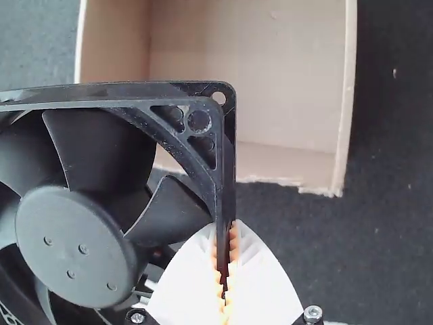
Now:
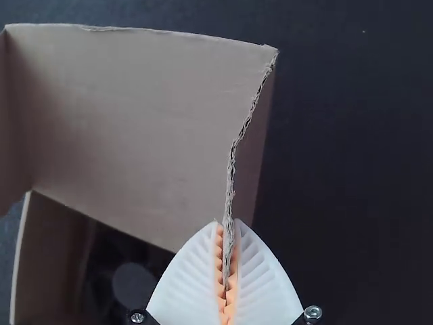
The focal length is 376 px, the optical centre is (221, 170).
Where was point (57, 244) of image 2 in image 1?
[125, 35]
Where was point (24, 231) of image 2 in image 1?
[88, 13]
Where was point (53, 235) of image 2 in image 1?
[119, 23]
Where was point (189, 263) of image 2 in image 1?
moved
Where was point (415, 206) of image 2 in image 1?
out of view
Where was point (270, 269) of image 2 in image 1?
moved
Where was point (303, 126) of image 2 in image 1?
out of view
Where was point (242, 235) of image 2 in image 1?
moved
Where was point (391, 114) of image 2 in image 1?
out of view
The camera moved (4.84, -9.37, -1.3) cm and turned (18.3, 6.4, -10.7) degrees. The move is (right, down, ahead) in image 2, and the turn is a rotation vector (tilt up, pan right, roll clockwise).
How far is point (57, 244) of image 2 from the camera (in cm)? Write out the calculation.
Match in image 1: (125, 35)
Lens distortion: too large to triangulate
Depth by eye ≈ 27.8 cm
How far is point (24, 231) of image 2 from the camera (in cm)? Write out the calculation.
Match in image 1: (88, 13)
Lens distortion: too large to triangulate
Depth by eye ≈ 23.3 cm
